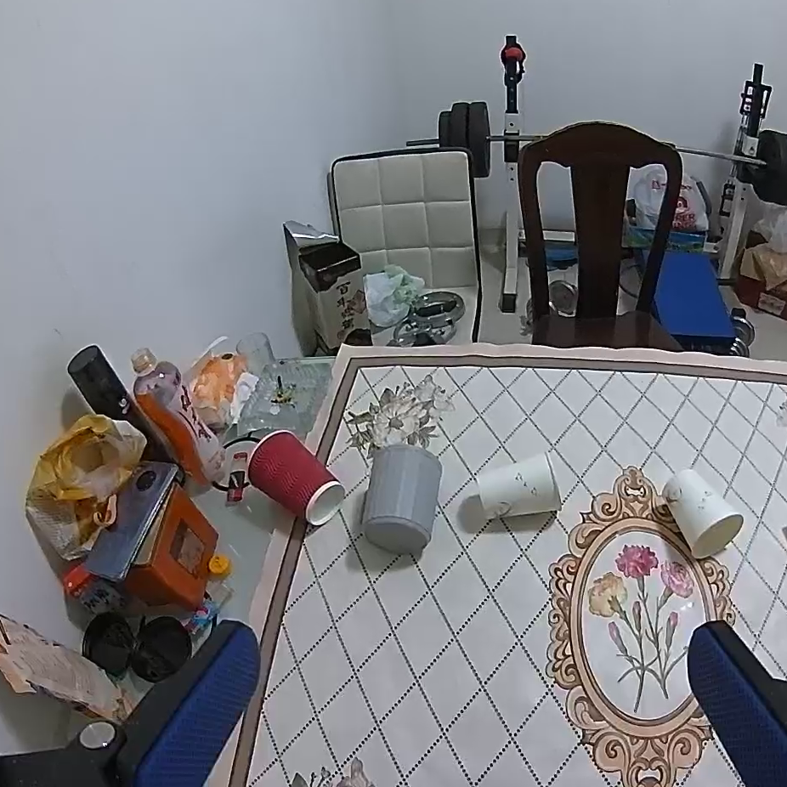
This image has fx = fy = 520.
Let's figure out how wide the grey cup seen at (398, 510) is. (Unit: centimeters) 7.9 centimeters
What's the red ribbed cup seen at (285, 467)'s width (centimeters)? 7.2 centimeters
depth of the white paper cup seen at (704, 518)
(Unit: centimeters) 52.5 centimeters
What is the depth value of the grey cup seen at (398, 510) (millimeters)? 546 millimeters
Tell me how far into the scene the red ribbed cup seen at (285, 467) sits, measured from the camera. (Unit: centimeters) 59.6 centimeters
